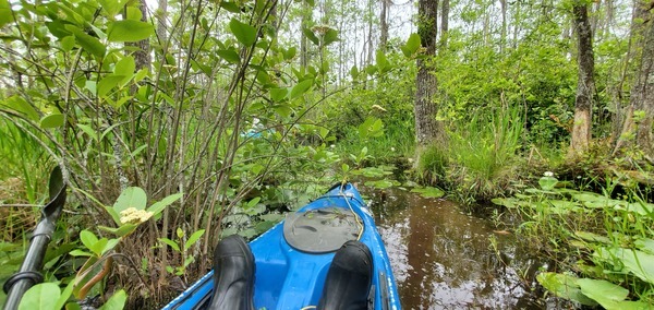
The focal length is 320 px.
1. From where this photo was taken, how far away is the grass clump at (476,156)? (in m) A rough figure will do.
3.0
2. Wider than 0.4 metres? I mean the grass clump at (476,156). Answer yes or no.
Yes
